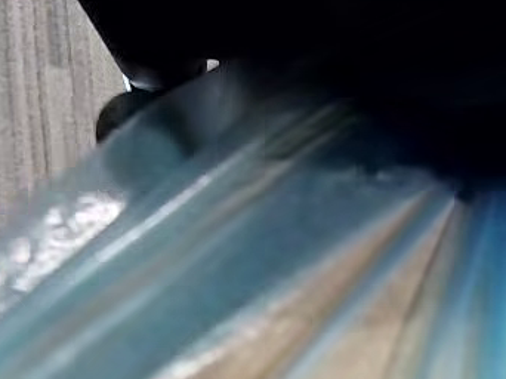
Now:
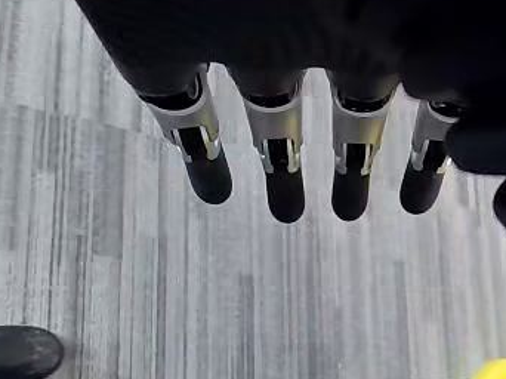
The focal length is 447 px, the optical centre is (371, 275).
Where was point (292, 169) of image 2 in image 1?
moved
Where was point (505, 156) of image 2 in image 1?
on the gripper
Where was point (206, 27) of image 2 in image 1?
on the gripper
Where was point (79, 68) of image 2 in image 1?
out of view
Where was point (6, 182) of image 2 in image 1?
out of view
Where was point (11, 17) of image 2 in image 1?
out of view
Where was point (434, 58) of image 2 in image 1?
on the gripper
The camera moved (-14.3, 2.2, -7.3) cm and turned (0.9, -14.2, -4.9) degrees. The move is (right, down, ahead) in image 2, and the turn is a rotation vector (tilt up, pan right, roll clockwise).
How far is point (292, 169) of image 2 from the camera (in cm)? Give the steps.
Same point in image 1: it moved, so can't triangulate
Estimated depth ≈ 16.6 cm
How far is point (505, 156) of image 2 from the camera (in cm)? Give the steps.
Same point in image 1: it moves with the camera, so can't triangulate
Estimated depth ≈ 6.5 cm
